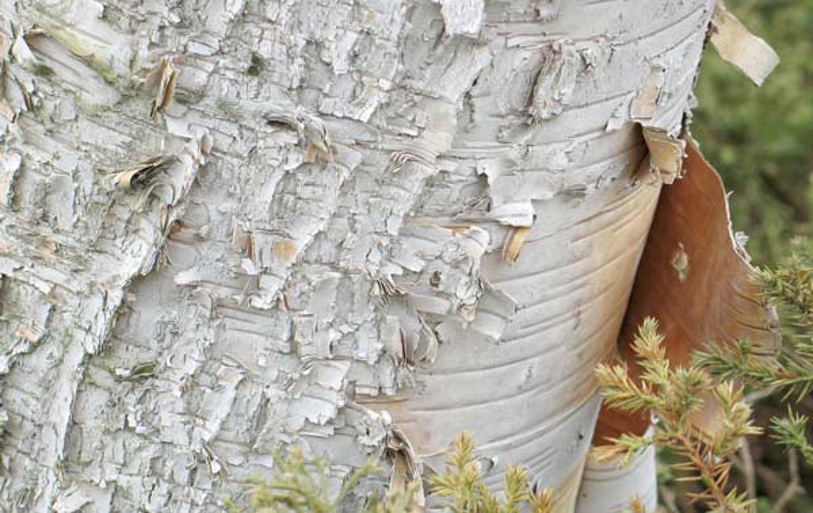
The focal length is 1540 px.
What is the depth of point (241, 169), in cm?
52.3
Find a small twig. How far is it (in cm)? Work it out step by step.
Pixel: (748, 467)
Edges: (743, 439), (752, 497)
Size in the image = √((752 - 743)² + (497 - 439)²) = 59 px
Physical size ≈ 3.4 cm
Distance = focal length × physical size / size in the image = 1540 × 3.4 / 59 = 88.7 cm
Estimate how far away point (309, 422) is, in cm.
54.6
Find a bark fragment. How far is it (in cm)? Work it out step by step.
Pixel: (693, 283)
Edges: (641, 432), (695, 145)
Size in the image = √((695 - 641)² + (432 - 145)²) = 292 px
Physical size ≈ 11.9 cm
Distance = focal length × physical size / size in the image = 1540 × 11.9 / 292 = 62.8 cm
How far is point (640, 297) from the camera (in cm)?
65.7
